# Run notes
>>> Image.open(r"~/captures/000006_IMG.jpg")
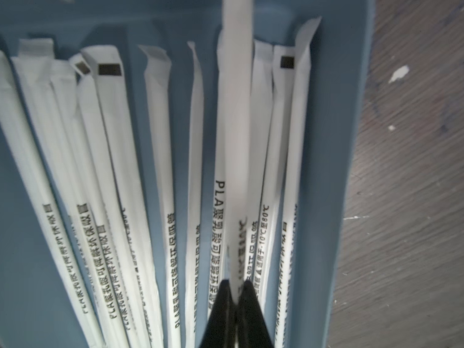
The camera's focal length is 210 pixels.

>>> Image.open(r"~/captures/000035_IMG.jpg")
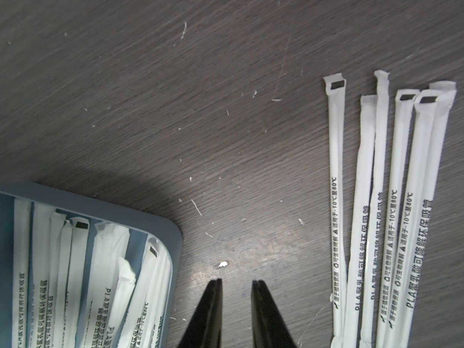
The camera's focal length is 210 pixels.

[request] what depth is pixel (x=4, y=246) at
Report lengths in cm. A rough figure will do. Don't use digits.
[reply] Twenty-one centimetres
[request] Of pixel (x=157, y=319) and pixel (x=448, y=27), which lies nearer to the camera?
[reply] Pixel (x=448, y=27)
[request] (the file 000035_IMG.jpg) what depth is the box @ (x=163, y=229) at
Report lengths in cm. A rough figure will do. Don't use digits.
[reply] Eighteen centimetres
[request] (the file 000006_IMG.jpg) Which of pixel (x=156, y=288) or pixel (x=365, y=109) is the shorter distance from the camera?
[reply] Pixel (x=365, y=109)
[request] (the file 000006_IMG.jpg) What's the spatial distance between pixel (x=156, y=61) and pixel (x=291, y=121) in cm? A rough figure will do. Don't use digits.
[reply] Seven centimetres
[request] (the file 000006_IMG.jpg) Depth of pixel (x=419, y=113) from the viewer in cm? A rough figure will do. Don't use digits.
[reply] Nine centimetres
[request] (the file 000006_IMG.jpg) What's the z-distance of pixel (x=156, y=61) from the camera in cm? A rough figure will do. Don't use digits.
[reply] Nine centimetres
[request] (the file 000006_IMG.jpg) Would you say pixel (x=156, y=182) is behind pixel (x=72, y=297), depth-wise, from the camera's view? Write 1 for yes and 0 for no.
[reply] 0
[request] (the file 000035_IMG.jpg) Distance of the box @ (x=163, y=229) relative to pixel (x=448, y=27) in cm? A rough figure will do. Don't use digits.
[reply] Twenty-five centimetres
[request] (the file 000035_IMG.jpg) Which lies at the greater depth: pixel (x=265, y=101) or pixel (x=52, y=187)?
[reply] Pixel (x=52, y=187)
